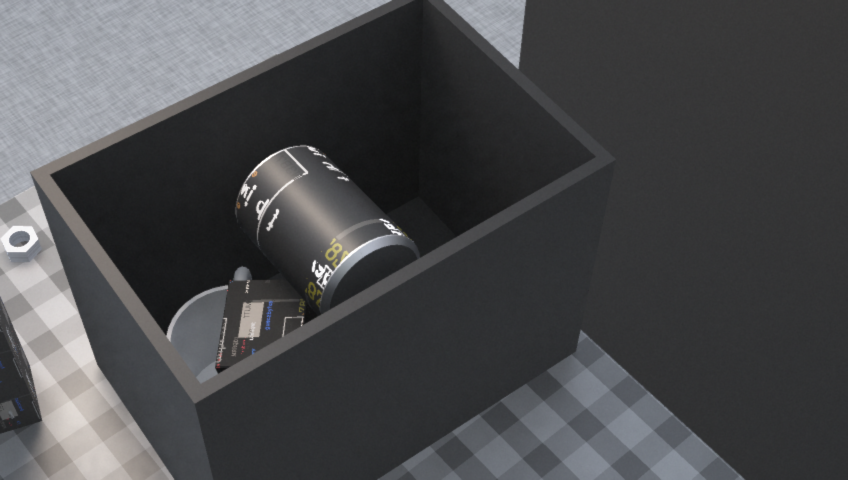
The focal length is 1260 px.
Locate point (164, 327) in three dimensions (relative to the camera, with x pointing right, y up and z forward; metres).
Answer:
(-0.195, -0.066, 0.949)

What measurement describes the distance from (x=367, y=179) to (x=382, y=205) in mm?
44

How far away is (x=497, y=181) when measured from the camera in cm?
91.4

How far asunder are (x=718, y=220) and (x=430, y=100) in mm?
502

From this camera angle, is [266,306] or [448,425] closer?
[266,306]

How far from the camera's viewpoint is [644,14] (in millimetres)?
1253

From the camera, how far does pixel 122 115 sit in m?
2.011

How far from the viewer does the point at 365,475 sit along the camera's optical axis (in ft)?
2.863

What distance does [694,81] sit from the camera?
1246mm

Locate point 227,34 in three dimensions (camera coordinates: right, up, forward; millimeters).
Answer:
(-332, 347, 2130)

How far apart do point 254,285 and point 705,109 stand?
60.0cm

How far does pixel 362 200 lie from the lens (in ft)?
2.575

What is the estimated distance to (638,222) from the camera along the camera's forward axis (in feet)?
4.763

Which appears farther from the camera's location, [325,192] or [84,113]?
[84,113]

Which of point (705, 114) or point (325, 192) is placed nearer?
point (325, 192)

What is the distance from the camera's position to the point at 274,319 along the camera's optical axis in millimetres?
812

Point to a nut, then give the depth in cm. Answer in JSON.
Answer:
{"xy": [18, 237], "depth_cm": 100.8}

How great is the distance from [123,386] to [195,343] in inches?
2.34
